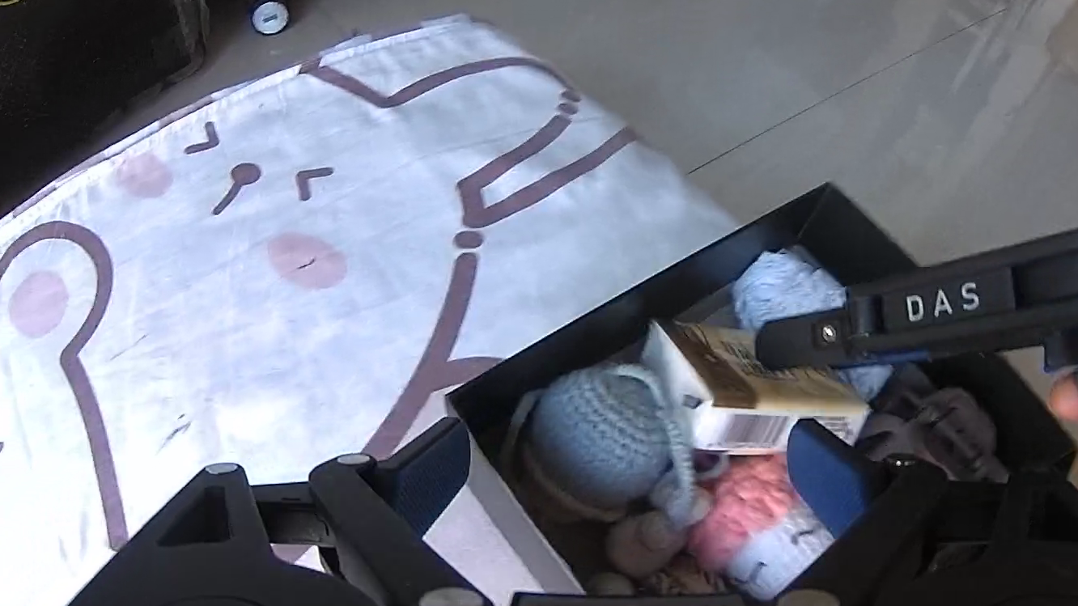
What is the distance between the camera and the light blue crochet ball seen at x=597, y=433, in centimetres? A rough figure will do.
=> ~19 cm
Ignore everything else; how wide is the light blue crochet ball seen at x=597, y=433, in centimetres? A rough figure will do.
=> ~5 cm
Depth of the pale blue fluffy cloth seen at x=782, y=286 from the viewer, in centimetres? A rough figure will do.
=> ~26 cm
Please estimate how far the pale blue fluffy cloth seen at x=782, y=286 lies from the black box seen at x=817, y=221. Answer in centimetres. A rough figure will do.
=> ~5 cm
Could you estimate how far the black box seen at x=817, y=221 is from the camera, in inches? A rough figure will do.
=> ~11 in
